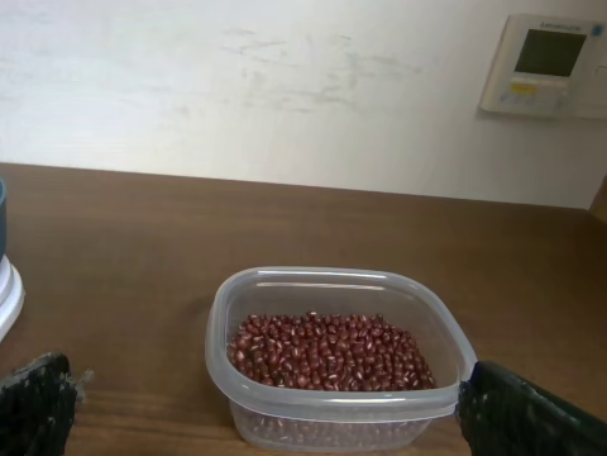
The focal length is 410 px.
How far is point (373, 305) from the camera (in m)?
0.31
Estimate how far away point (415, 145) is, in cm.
60.9
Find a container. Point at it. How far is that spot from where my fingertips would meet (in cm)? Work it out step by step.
Where the fingertips would meet: pixel (272, 378), depth: about 9.5 cm
Container: pixel (292, 419), depth: about 23.0 cm
Forward = object depth - fingertip depth = 23.0 - 9.5 = 13.5 cm
Right of the fingertips: about 1.1 cm
Down from the fingertips: about 7.3 cm
Distance = sqrt(forward^2 + right^2 + down^2) = sqrt(13.5^2 + 1.1^2 + 7.3^2) = 15.4 cm
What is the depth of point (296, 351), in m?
0.27
